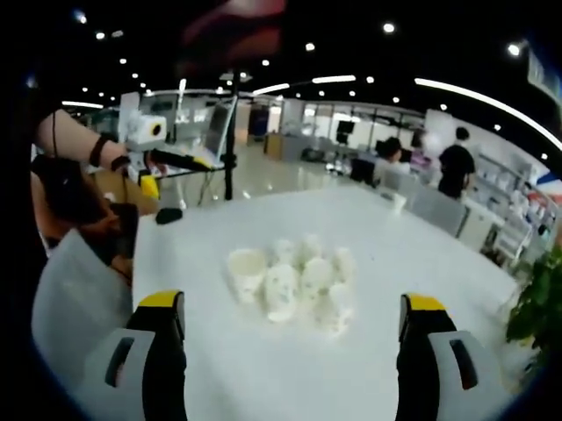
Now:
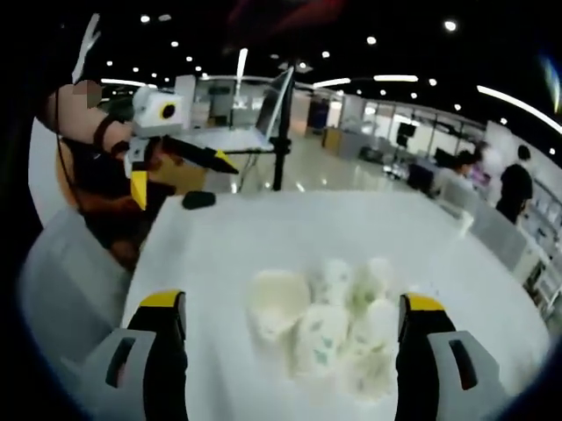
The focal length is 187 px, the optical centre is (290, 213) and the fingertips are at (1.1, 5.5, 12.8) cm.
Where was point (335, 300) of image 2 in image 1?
[285, 263]
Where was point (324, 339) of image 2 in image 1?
[282, 287]
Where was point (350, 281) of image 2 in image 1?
[294, 251]
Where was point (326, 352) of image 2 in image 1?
[286, 294]
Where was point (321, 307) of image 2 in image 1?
[276, 268]
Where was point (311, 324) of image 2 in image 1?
[272, 279]
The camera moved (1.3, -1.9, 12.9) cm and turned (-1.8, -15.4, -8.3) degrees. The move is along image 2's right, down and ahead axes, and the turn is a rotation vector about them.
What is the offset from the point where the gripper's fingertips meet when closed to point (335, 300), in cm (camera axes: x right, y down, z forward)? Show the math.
In image 1: (285, 263)
Lens distortion: too large to triangulate
Depth ≈ 21.8 cm
Right of the camera ≈ 5.9 cm
Down from the camera ≈ 11.3 cm
From the fingertips = (right, down, depth) - fingertips = (5.9, 11.3, 21.8) - (1.1, 5.5, 12.8) = (4.8, 5.8, 9.0) cm
Between the fingers? no
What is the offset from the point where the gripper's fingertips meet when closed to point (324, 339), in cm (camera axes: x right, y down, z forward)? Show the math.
In image 1: (282, 287)
Lens distortion: too large to triangulate
Depth ≈ 16.4 cm
Right of the camera ≈ 3.6 cm
Down from the camera ≈ 13.6 cm
From the fingertips = (right, down, depth) - fingertips = (3.6, 13.6, 16.4) - (1.1, 5.5, 12.8) = (2.5, 8.1, 3.6) cm
Between the fingers? no
